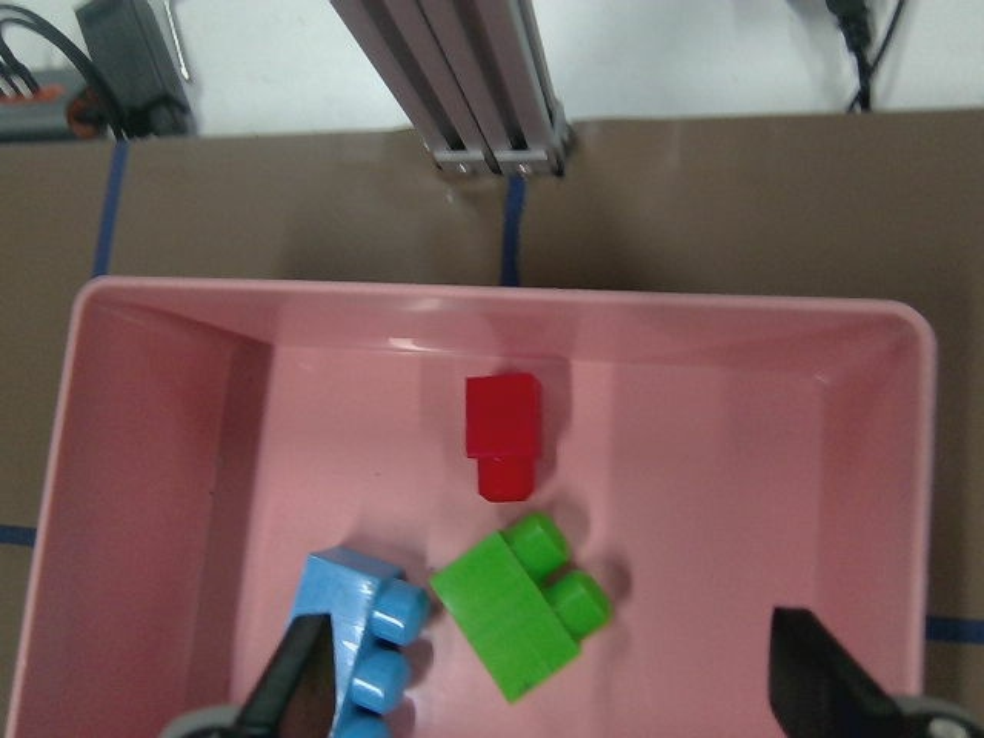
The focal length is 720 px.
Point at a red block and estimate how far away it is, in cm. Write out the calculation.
Pixel: (500, 403)
Opposite edges: (503, 375), (503, 500)
Size in the image = 500 − 375 = 125 px
Actual size ≈ 5.9 cm
Distance from the camera = focal length × actual size ÷ size in the image = 720 × 5.9 ÷ 125 = 34.0 cm
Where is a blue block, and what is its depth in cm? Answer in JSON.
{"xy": [377, 611], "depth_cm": 33.5}
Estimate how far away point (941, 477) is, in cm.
34.5
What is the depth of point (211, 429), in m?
0.388
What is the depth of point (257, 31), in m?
0.427
